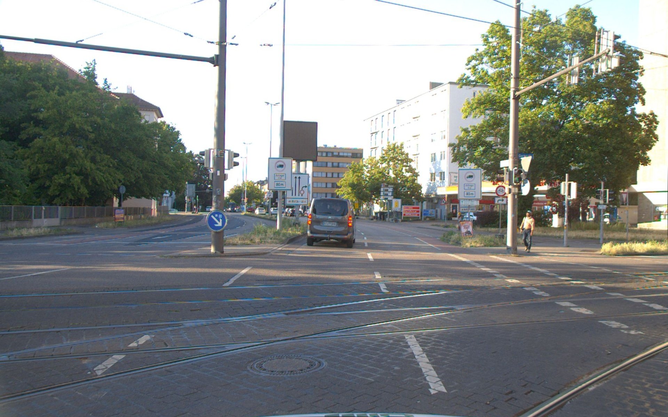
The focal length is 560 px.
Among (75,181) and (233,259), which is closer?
(233,259)

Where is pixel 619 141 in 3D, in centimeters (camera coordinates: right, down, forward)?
(1761, -382, 3535)

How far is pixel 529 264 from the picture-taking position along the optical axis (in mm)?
17848

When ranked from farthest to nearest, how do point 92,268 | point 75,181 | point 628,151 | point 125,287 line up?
point 75,181, point 628,151, point 92,268, point 125,287

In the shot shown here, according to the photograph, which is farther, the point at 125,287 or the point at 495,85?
the point at 495,85

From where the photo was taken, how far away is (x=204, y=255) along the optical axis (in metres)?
17.8

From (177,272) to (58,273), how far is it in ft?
8.76

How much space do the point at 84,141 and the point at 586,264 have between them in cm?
4095

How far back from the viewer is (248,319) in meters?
8.06

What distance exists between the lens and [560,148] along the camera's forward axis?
34980 millimetres

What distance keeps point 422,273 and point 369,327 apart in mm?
7071

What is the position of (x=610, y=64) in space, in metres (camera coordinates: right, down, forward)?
(7.75, -3.83, 16.09)

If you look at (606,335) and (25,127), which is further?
(25,127)

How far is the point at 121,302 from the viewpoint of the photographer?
9.36 m

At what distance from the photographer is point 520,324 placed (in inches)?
316

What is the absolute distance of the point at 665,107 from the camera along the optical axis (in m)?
53.8

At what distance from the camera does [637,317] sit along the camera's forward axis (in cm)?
872

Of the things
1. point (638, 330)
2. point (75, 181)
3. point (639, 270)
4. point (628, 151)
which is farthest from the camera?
point (75, 181)

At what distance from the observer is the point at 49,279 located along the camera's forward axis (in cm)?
1185

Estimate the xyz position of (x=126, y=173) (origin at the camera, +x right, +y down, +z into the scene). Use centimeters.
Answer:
(-1733, -245, 4566)

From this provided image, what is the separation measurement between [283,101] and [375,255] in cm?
1216

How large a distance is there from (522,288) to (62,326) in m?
8.58

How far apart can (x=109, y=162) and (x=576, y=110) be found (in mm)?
33760
